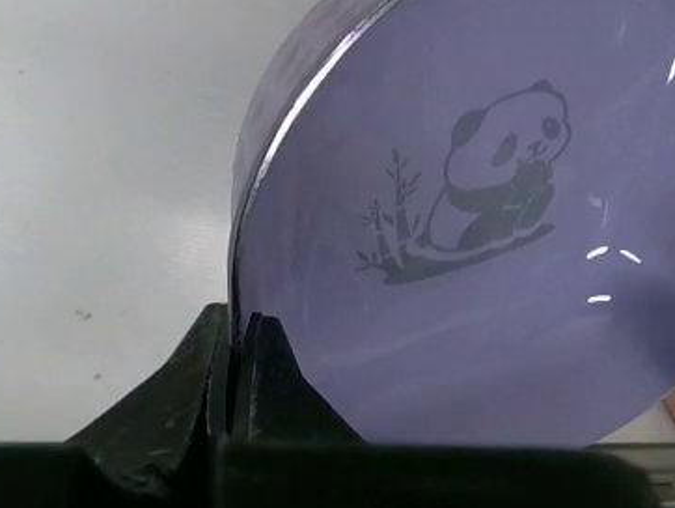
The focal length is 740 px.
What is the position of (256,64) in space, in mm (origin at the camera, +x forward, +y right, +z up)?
(343, -39, 89)

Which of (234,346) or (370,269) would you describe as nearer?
(234,346)

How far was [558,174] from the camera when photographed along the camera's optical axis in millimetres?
189

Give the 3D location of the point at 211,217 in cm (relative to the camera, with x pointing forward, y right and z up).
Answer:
(37.0, -6.5, 1.9)

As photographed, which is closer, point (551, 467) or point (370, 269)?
point (551, 467)

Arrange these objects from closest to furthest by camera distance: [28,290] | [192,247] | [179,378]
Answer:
1. [179,378]
2. [28,290]
3. [192,247]

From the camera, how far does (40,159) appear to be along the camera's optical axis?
322mm

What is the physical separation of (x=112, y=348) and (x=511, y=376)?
0.24m

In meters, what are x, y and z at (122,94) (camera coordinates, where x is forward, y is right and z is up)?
(0.324, -0.098, 0.072)

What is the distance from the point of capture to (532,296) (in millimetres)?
207

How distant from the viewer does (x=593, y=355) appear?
0.21 meters

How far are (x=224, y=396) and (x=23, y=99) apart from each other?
0.26m

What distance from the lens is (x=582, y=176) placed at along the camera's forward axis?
7.60 inches

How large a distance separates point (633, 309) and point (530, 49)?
0.288 feet

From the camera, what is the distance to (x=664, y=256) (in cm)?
20.9

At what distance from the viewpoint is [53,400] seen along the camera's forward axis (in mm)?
384

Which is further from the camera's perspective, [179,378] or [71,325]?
[71,325]

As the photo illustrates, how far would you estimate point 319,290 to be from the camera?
0.571ft

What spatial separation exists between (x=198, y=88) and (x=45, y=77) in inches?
2.70

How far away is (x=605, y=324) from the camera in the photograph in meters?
0.21

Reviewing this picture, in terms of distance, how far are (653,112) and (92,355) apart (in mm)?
297

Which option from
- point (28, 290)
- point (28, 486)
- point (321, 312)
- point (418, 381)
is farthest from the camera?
point (28, 290)

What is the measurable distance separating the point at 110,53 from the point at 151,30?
2.1cm
